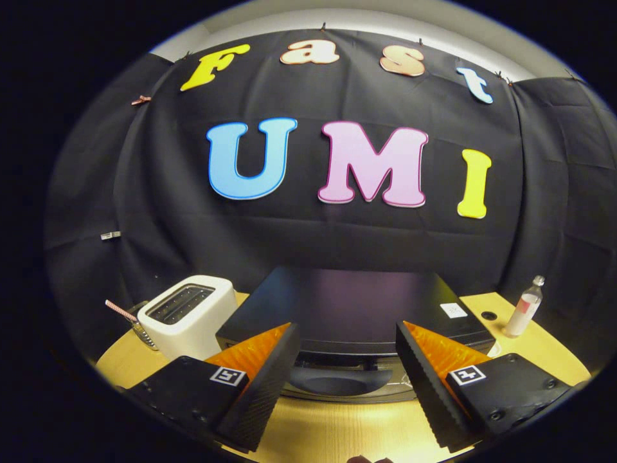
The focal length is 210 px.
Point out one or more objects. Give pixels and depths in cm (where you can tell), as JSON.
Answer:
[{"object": "light wooden tabletop", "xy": [341, 431]}, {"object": "black box-shaped toaster oven", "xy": [354, 308], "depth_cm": 24.6}]

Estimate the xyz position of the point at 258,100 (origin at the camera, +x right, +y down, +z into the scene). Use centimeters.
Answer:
(-20.9, -53.6, 60.5)

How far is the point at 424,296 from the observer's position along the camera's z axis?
10.22 inches

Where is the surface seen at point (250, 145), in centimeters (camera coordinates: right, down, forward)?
(-20.5, -32.7, 63.9)

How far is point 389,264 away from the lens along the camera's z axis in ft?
2.251

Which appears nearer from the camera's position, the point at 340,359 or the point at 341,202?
the point at 340,359

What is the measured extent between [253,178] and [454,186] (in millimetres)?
711

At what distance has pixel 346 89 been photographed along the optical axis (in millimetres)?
576

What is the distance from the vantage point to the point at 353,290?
0.295 m

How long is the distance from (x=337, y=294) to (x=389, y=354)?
0.442 ft

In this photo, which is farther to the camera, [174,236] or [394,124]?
[174,236]

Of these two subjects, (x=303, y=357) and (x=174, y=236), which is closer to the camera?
(x=303, y=357)

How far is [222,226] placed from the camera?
69.5 cm

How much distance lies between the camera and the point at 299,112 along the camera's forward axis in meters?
0.607

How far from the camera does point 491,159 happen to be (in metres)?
0.581

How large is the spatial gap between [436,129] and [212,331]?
0.926m

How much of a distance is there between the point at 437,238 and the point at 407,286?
1.582ft

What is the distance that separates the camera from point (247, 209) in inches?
26.75
